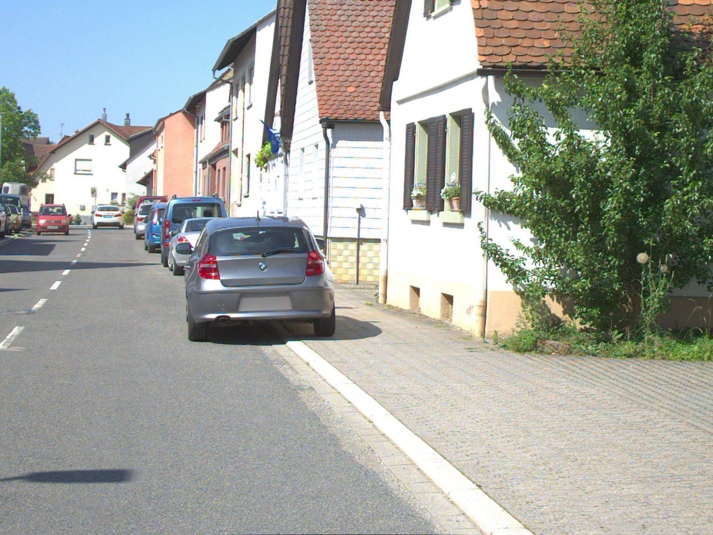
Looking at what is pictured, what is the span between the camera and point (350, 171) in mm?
30702

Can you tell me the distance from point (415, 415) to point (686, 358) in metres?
5.59

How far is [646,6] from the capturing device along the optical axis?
653 inches

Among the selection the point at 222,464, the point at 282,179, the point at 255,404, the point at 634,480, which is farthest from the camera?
the point at 282,179

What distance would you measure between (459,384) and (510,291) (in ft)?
16.1

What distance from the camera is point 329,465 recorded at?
29.1ft

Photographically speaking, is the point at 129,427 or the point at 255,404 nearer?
the point at 129,427

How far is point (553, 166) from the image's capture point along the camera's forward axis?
16.3 meters

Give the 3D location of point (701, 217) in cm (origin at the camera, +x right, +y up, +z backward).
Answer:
(356, 51, -1581)

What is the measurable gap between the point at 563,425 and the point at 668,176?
6.40 meters

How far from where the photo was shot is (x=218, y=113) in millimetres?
78905

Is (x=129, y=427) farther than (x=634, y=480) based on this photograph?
Yes

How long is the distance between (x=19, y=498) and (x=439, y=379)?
5.91m

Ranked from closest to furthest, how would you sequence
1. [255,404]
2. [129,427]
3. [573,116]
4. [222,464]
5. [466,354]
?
[222,464] → [129,427] → [255,404] → [466,354] → [573,116]

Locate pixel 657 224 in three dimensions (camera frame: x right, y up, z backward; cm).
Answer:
(326, 47, -1655)

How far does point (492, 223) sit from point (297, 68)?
23.9m

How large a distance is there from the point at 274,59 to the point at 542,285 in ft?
108

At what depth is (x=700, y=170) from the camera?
52.6 ft

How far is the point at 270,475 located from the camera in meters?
8.53

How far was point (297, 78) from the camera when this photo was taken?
1573 inches

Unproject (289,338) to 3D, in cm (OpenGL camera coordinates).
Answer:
(-77, -81, -1753)

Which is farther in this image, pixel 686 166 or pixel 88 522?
pixel 686 166

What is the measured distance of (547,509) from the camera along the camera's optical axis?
298 inches
